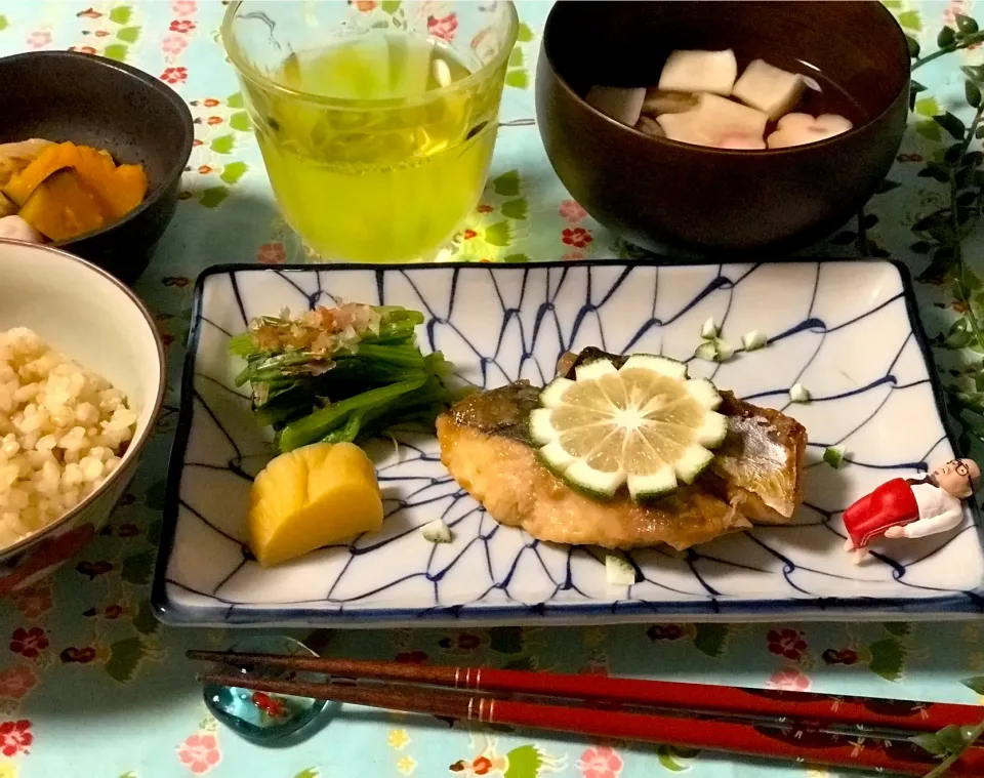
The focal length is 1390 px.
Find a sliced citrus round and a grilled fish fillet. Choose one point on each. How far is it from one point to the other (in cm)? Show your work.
Sliced citrus round: at (628, 426), depth ≈ 39.4 cm
Grilled fish fillet: at (621, 521), depth ≈ 37.7 cm
Gap in the image plane ≈ 2.5 cm
Depth gap = 39.4 − 37.7 = 1.7 cm
Straight-line distance = √(gap in the image plane² + depth gap²) = √(2.5² + 1.7²) = 3.0 cm
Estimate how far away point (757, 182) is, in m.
0.420
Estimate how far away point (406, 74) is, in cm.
48.3
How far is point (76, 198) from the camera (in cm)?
43.5
